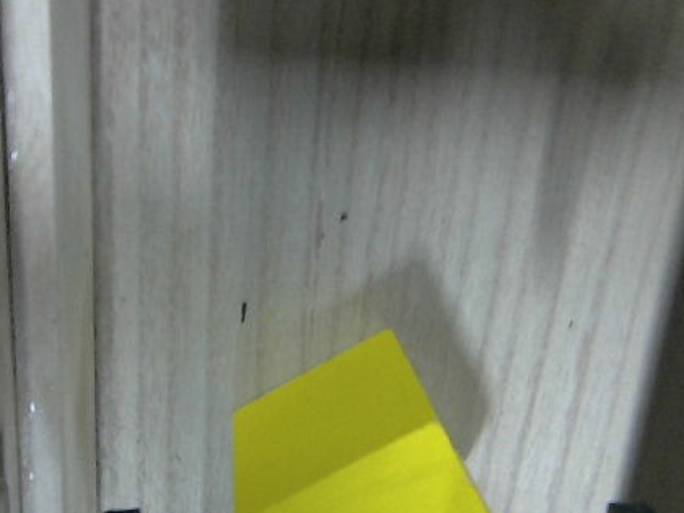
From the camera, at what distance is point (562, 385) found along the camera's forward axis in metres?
0.218

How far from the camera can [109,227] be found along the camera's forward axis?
0.601 ft

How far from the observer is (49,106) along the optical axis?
136 millimetres

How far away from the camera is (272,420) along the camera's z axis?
0.190m

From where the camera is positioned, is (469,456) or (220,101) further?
(469,456)

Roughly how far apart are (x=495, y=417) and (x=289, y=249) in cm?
7.9

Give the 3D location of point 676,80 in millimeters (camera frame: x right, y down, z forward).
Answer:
(84, -44, 193)

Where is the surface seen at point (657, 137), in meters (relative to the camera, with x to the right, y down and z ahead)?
(0.081, -0.031, 0.198)

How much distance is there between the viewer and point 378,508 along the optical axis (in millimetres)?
163

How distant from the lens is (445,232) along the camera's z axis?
198mm

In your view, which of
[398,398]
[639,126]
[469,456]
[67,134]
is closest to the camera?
[67,134]

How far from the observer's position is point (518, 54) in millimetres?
185

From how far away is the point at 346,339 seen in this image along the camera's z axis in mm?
203

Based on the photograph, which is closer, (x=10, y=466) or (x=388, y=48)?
(x=10, y=466)

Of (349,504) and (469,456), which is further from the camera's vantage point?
(469,456)

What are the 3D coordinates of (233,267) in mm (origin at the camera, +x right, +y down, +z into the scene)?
(-28, 3, 192)

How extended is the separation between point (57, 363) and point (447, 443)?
8.3 centimetres

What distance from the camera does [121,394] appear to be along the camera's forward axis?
0.197 m

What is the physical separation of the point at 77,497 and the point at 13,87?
9.9 centimetres

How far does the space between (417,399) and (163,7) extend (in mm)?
105

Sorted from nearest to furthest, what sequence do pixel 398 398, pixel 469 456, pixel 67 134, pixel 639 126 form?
pixel 67 134
pixel 398 398
pixel 639 126
pixel 469 456

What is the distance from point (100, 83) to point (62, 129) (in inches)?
1.18
